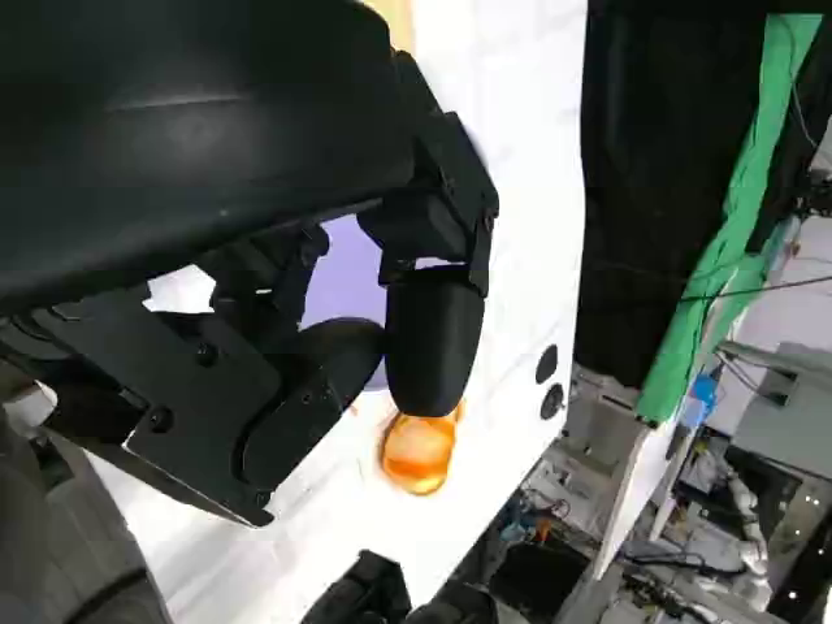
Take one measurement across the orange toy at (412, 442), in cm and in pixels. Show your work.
Real span ≈ 6.3 cm
Opposite edges: (383, 436), (451, 451)
Span in the image = sqrt((451 - 383)^2 + (451 - 436)^2) = 70 px
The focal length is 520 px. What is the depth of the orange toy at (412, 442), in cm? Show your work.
Distance = focal length * real span / span in the image = 520 * 6.3 / 70 = 46.8 cm
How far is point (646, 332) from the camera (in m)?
0.989
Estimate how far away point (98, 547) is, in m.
1.125
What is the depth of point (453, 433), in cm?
46.0
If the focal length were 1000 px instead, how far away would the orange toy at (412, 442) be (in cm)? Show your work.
Distance = focal length * real span / span in the image = 1000 * 6.3 / 70 = 90.0 cm
